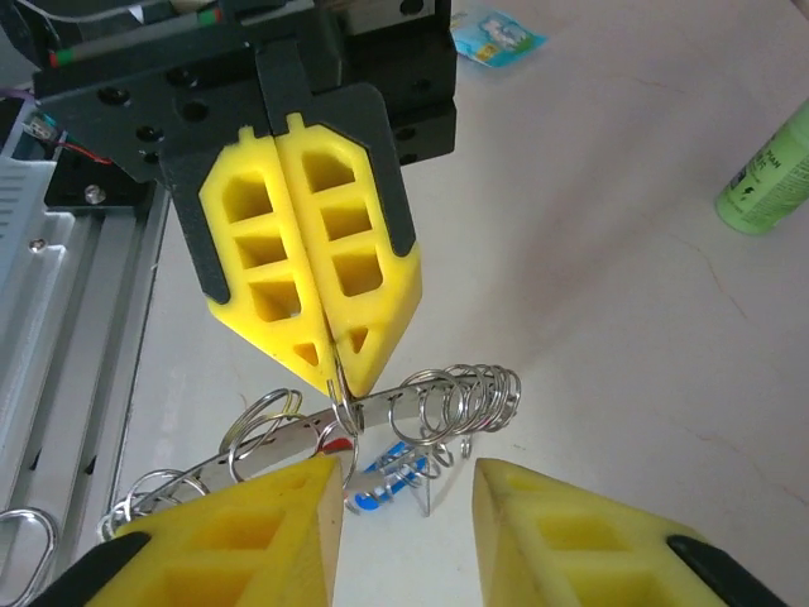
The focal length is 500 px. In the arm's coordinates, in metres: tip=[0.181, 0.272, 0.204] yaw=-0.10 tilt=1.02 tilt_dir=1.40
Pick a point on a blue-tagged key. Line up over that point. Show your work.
Blue-tagged key: pixel (387, 473)
Spot straight below the gripper: (363, 560)
Offset right in the image ≈ 0.011 m
Offset up in the image ≈ 0.042 m
Image right, in the arm's axes = (cos(yaw), sin(yaw)) = (cos(-0.10), sin(-0.10)) = (0.995, -0.100)
Image up, in the arm's axes = (-sin(yaw), cos(yaw)) = (0.100, 0.995)
Move = offset right × image right + offset up × image up = 0.011 × (0.995, -0.100) + 0.042 × (0.100, 0.995) = (0.015, 0.041) m
Goal = tip + move = (0.181, 0.272) + (0.015, 0.041) = (0.196, 0.313) m
Length of the move = √(0.015² + 0.041²) = 0.044 m
Lined up before moving (within 0.02 m)? 0.044 ≥ 0.02, so no
